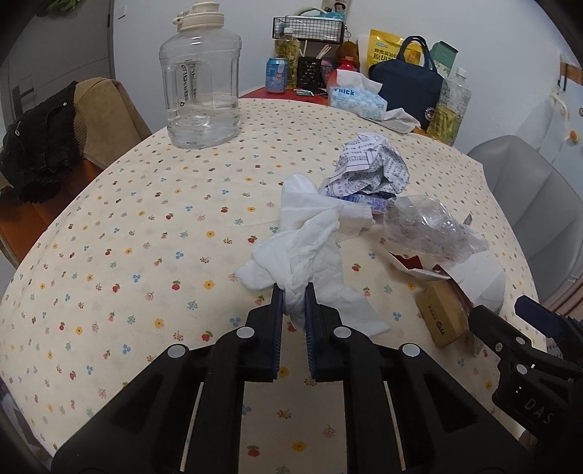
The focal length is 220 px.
Input: Work out which of point <260, 318> and point <427, 129> is closer to the camera. Reply in plain English.
Output: Comparing how far point <260, 318> and point <427, 129> are from the camera, the nearer is point <260, 318>.
Input: Point <121, 358> from point <427, 129>, distance (millimeters)? Reply in plain English.
Output: The direct distance between point <121, 358> and point <427, 129> works out to 771 millimetres.
Input: For this image, determine the depth of point <159, 281>. Use millimeters. Reply in plain English.
Output: Point <159, 281> sits 148 millimetres from the camera.
Input: Could you estimate how far point <427, 225> is from the camera (millimeters)? Reply in plain English.
Output: Point <427, 225> sits 125 millimetres from the camera.
Input: How far from the camera would you say point <243, 143> is (millimeters)? Reply in plain English.
Output: Point <243, 143> appears at a camera distance of 308 millimetres.
